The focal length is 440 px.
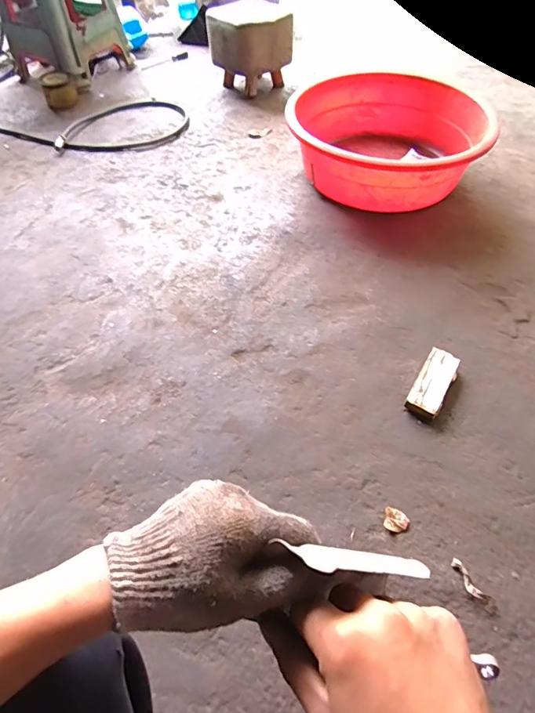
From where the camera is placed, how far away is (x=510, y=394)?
86.0 centimetres

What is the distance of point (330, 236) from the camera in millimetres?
1186

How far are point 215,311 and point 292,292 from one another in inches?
7.66

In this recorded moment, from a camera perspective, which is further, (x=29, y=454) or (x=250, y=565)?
(x=29, y=454)

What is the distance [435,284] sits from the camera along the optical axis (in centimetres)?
105.8

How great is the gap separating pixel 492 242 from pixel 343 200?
0.404 metres

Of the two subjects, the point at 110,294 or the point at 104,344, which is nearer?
the point at 104,344

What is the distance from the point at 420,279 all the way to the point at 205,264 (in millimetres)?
537

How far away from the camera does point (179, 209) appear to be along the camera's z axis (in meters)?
1.276

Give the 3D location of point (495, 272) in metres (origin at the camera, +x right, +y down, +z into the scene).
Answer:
(0.563, -0.208, 1.082)

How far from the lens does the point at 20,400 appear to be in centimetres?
88.1

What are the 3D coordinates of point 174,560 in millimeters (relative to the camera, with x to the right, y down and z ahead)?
(-52, 113, 243)

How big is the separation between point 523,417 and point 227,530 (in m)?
0.774

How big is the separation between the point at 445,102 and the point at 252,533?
151.0 centimetres

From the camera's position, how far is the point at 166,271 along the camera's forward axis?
3.640ft

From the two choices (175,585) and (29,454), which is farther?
(29,454)

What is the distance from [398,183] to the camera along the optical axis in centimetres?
113.1

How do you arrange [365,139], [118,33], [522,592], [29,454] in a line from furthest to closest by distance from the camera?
[118,33] → [365,139] → [29,454] → [522,592]

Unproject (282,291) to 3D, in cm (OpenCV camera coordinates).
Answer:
(3.7, -15.7, 106.2)

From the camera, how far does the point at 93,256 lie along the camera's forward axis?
115.0cm

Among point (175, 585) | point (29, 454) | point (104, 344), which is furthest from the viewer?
point (104, 344)

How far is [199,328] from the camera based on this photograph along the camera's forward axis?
99.5 centimetres

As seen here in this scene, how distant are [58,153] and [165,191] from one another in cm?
46.6
